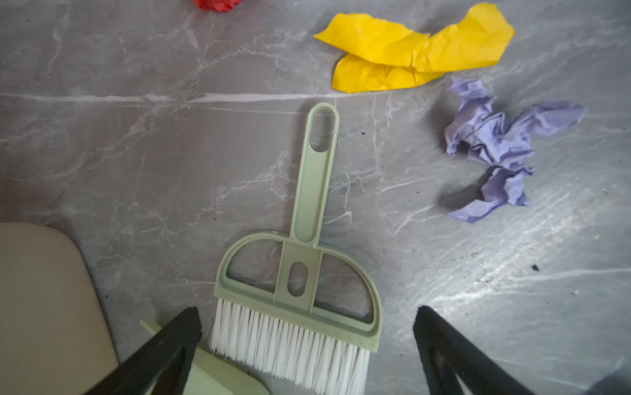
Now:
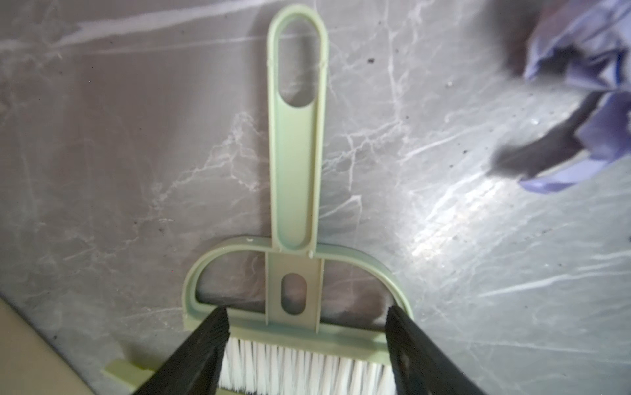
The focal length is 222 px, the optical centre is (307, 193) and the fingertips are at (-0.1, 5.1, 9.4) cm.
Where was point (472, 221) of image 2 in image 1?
[423, 240]
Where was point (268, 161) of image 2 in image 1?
[296, 182]
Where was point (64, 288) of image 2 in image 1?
[130, 255]
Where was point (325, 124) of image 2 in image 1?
[333, 163]
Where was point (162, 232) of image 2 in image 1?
[215, 221]
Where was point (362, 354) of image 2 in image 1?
[343, 335]
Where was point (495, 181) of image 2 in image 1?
[437, 214]
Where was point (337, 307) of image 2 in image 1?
[327, 295]
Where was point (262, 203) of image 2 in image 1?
[286, 209]
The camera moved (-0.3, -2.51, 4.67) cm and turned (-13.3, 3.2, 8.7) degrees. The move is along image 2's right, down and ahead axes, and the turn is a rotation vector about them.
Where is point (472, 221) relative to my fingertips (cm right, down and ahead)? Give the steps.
Same point in image 1: (423, 240)
Lens distortion: small
Without the rotation = (423, 240) rotated by (13.3, -3.2, -8.7) degrees = (408, 171)
Disparity in x = 408 - 472 = -64 px
Pixels from centre = 408 - 307 = 101 px
Depth = (focal length × move right - pixels from centre × move ahead) / disparity = (222 × (-0.3) - 101 × 4.67) / (-64) = (-66.6 - 471.67) / (-64) = -538.27 / (-64) = 8.4 cm
Right of the camera = (x - centre x) × depth / focal length = (472 - 307) × 8.4 / 222 = 6.2 cm
Down from the camera = (y - centre y) × depth / focal length = (221 - 193) × 8.4 / 222 = 1.1 cm
Offset = (right, down, depth) - fingertips = (6.2, 1.1, 8.4) - (-0.1, 5.1, 9.4) = (6.3, -4.0, -1.0) cm
If I closed now, would that point be between the fingertips? no
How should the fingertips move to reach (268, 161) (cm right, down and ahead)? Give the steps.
Same point in image 1: (296, 182)
Lens distortion: small
Without the rotation = (296, 182) rotated by (13.3, -3.2, -8.7) degrees = (277, 132)
Disparity in y = 132 - 161 = -29 px
Pixels from centre = 132 - 193 = -61 px
Depth = (focal length × move down - pixels from centre × move ahead) / disparity = (222 × (-2.51) - (-61) × 4.67) / (-29) = (-557.22 - (-284.87)) / (-29) = -272.35 / (-29) = 9.4 cm
Right of the camera = (x - centre x) × depth / focal length = (268 - 307) × 9.4 / 222 = -1.7 cm
Down from the camera = (y - centre y) × depth / focal length = (161 - 193) × 9.4 / 222 = -1.4 cm
Offset = (right, down, depth) - fingertips = (-1.7, -1.4, 9.4) - (-0.1, 5.1, 9.4) = (-1.6, -6.5, 0.0) cm
If I closed now, would that point be between the fingertips? no
